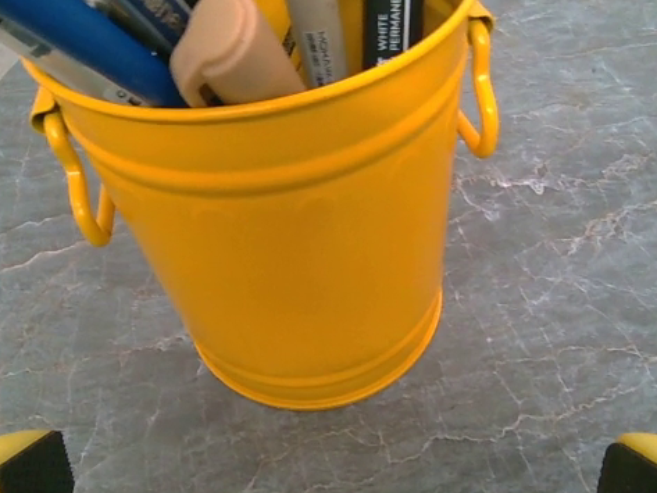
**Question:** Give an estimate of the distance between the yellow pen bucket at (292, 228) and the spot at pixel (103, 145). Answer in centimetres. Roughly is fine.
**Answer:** 4 cm.

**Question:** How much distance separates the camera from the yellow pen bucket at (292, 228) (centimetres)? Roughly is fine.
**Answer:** 11 cm.

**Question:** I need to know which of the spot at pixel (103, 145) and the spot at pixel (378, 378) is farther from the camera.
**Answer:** The spot at pixel (378, 378).

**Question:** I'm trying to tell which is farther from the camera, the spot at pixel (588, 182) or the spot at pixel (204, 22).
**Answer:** The spot at pixel (588, 182).

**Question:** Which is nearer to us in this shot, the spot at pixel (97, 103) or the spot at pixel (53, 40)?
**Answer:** The spot at pixel (53, 40).

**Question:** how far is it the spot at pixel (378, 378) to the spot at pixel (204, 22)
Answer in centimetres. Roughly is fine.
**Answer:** 12 cm.

